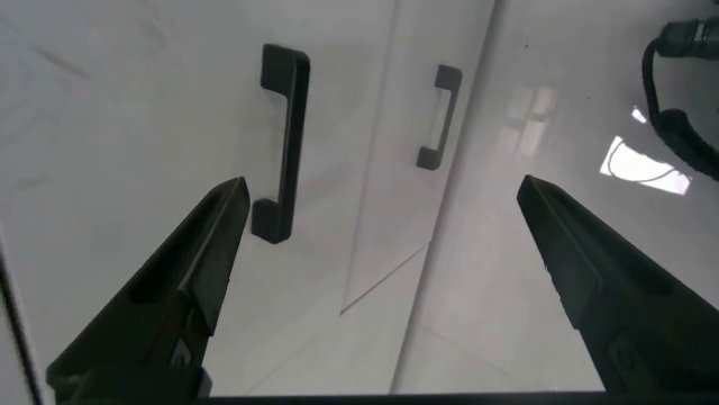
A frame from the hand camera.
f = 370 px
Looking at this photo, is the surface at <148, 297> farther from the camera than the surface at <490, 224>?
No.
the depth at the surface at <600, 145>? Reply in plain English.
About 17.8 in.
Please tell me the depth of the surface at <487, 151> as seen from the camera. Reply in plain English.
Roughly 21.0 in.
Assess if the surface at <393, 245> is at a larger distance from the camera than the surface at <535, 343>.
No.
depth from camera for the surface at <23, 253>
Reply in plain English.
The depth is 5.2 in.
